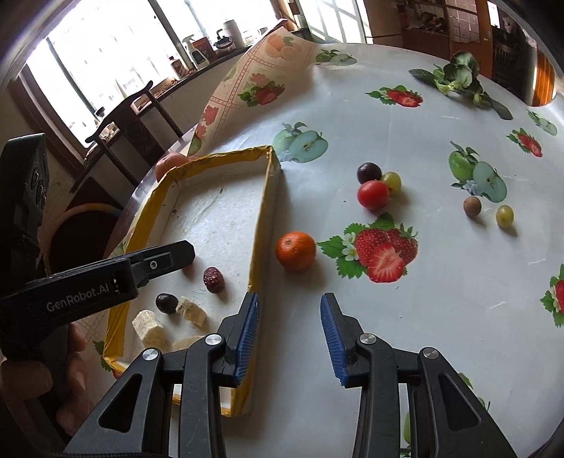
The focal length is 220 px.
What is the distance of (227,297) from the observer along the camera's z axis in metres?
0.206

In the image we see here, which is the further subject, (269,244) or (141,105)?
(141,105)

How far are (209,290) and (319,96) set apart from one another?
0.345 metres

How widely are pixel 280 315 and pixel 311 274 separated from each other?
0.047 metres

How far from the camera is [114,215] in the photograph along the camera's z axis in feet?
3.123

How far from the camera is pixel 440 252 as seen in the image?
0.166m

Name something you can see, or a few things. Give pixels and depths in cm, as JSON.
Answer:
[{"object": "bench", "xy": [441, 317], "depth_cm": 13.8}, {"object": "orange", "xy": [295, 250], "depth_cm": 18.1}]

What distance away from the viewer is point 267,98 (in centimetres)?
35.6

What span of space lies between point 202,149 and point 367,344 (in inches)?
16.64

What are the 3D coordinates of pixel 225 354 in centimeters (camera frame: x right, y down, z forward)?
(-2.4, 4.3, 7.3)

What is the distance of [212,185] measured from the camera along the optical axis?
1.012 feet

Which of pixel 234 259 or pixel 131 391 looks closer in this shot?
pixel 131 391

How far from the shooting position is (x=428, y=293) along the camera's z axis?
153 millimetres

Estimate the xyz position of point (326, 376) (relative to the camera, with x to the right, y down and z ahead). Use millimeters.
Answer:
(30, 105, 145)

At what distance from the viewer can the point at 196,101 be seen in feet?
3.302

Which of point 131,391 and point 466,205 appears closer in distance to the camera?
point 131,391

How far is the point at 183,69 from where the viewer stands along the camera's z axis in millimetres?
852

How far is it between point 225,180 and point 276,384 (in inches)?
10.74
